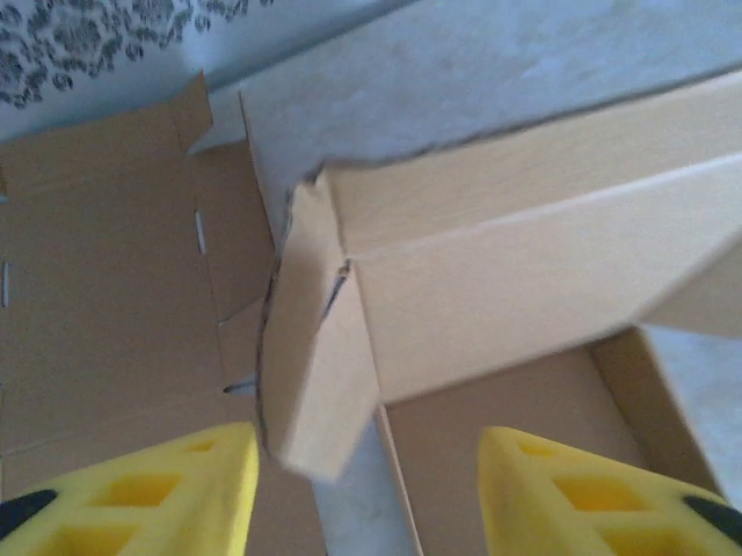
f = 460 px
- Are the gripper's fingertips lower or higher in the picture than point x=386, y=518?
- The gripper's fingertips are higher in the picture.
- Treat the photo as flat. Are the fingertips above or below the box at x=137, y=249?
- The fingertips appear below the box at x=137, y=249 in the photo.
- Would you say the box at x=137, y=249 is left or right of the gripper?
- Going by the photo, left.
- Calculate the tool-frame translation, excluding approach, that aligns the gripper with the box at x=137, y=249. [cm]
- You'd move 17.3 cm to the left and 5.6 cm down.
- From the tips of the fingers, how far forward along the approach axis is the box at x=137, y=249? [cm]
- That'd be 24.7 cm.
